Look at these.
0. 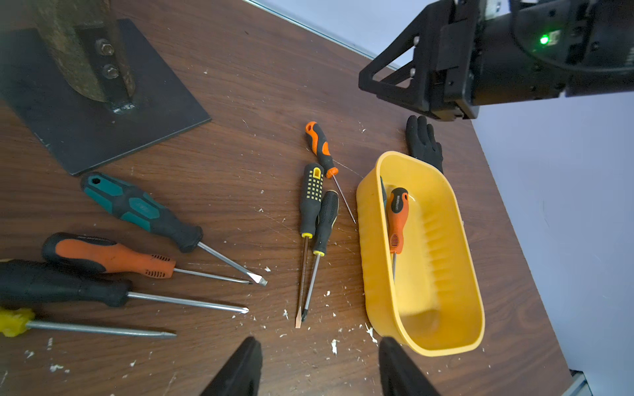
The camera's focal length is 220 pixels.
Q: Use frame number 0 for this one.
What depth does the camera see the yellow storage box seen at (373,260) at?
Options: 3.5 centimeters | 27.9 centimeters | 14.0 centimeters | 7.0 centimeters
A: 27.9 centimeters
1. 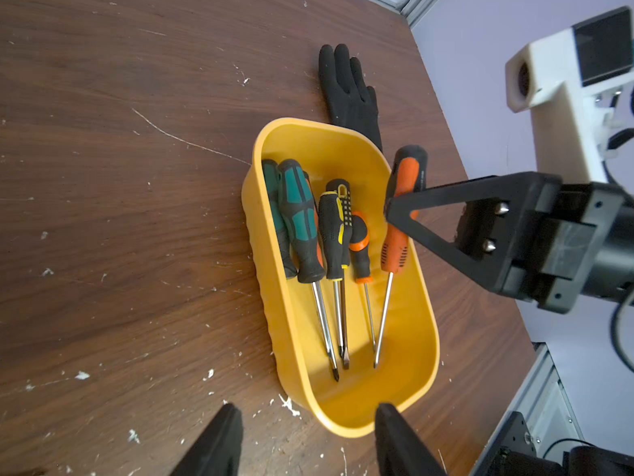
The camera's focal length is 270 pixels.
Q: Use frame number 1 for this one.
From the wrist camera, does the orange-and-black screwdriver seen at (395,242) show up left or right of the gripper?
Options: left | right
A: right
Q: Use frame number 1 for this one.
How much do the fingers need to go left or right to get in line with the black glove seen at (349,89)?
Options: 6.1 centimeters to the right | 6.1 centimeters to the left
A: 6.1 centimeters to the right
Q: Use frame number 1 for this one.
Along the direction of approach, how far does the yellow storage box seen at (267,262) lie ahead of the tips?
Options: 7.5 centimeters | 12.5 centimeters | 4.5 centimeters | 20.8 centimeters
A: 12.5 centimeters
